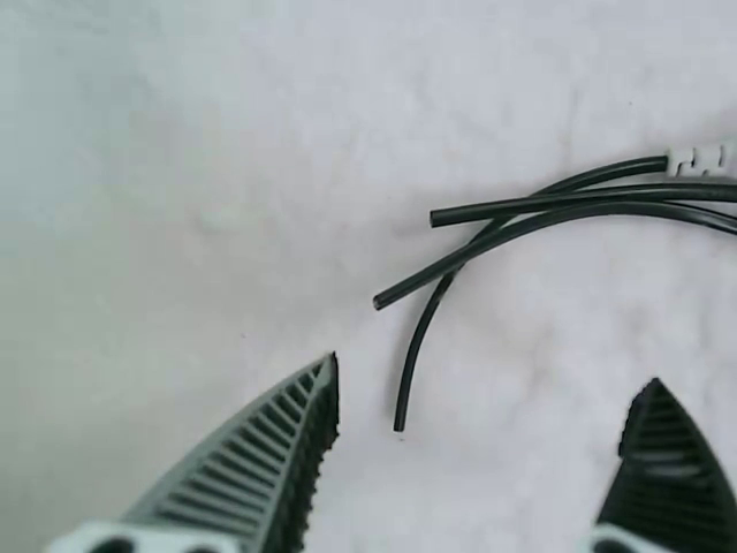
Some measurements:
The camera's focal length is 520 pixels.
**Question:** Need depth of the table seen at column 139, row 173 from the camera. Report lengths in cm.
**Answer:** approx. 16.6 cm

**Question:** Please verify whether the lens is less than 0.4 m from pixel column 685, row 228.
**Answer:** yes

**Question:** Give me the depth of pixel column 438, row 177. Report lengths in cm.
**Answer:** approx. 16.1 cm

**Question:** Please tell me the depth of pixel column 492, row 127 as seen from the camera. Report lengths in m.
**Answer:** approx. 0.160 m

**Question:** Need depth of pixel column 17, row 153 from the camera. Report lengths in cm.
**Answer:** approx. 16.7 cm

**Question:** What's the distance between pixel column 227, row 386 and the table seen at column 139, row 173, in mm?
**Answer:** approx. 73 mm

